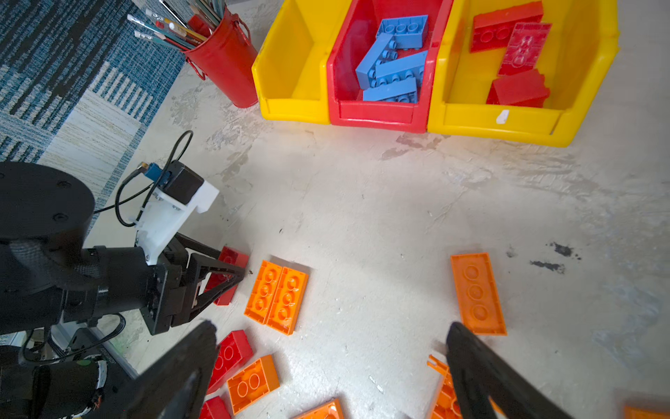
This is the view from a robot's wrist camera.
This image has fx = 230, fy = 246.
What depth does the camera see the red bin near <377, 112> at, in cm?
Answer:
approximately 27.7 centimeters
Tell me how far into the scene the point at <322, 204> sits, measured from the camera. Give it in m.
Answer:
approximately 0.310 meters
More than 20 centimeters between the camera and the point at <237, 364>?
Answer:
yes
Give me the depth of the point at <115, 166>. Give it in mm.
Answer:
approximately 566 millimeters
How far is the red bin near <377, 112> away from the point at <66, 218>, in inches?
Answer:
approximately 11.0 inches
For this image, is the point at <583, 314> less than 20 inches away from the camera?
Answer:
yes
